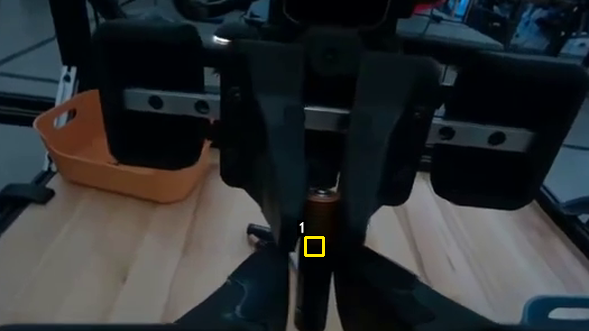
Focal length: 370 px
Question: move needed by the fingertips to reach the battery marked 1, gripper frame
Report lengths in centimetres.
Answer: right by 0.1 cm / up by 0.6 cm / back by 1.0 cm

